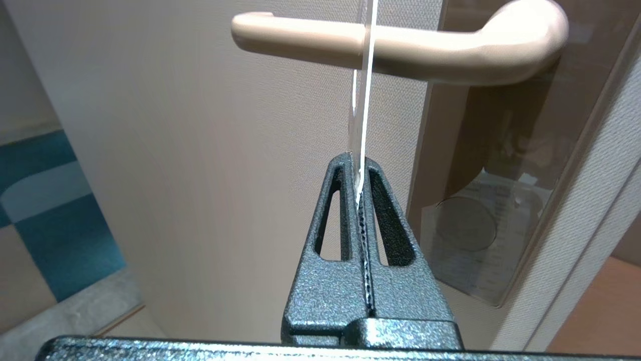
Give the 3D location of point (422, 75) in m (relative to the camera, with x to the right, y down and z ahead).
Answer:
(0.032, -0.034, 0.105)

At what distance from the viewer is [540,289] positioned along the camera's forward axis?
0.191 m

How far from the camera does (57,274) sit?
4.095 ft

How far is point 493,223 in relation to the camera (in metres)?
0.175

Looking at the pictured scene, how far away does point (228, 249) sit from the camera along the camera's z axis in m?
0.451

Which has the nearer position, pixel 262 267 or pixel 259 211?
pixel 259 211

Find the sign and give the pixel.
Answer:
(367, 75)

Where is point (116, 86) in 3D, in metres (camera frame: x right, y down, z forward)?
(-0.297, -0.136, 0.461)

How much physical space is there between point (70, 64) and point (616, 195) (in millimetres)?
719

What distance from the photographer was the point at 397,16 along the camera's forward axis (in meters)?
0.172

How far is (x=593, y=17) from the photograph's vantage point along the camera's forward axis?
0.115 meters

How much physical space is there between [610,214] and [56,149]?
8.700 feet

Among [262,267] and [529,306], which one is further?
[262,267]

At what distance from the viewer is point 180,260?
0.617 meters

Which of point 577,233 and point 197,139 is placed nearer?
point 577,233

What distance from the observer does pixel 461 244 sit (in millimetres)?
192

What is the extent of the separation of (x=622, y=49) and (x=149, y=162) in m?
0.539

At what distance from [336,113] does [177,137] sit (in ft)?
0.853

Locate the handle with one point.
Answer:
(430, 45)
